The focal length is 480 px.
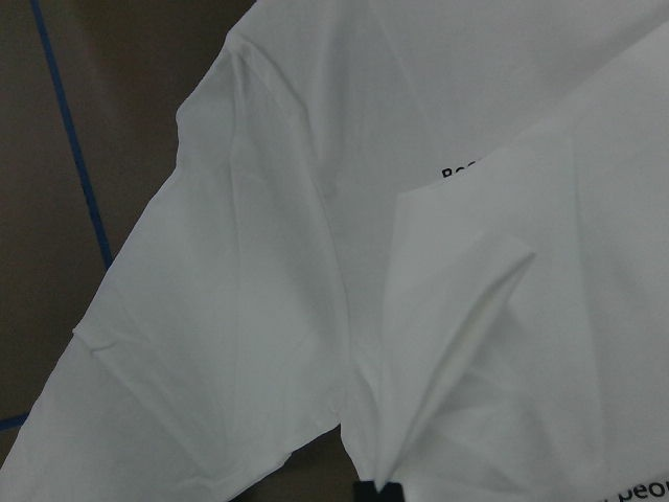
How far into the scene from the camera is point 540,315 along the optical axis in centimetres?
24.1

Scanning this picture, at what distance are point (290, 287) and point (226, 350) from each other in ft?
0.234

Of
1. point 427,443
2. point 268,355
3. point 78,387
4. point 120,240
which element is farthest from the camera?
point 78,387

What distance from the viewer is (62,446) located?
16.57 inches

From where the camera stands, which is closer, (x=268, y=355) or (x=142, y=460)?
(x=268, y=355)

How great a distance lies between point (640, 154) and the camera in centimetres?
23.0

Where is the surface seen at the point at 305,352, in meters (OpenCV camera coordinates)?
(-0.020, 0.067, 0.315)

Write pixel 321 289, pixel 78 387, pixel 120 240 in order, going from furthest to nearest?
pixel 78 387 > pixel 120 240 > pixel 321 289

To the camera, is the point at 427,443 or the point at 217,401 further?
the point at 217,401

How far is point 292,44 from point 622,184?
207mm

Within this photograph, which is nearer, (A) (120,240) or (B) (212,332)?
(B) (212,332)

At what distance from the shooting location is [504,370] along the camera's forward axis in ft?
0.775

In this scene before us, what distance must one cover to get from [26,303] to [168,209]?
0.616 ft

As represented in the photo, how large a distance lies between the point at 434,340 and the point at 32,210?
0.378 m

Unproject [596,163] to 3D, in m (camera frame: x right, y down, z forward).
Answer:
(0.128, -0.042, 0.238)

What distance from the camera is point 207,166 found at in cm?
34.0

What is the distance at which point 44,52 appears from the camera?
404 millimetres

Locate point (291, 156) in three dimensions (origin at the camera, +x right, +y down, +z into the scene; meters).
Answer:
(-0.029, -0.060, 0.311)

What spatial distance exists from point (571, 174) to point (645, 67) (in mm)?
58

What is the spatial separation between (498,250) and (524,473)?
4.15 inches

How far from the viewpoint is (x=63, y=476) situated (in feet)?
1.385

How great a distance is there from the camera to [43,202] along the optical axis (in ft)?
1.360

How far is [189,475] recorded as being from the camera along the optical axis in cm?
36.3
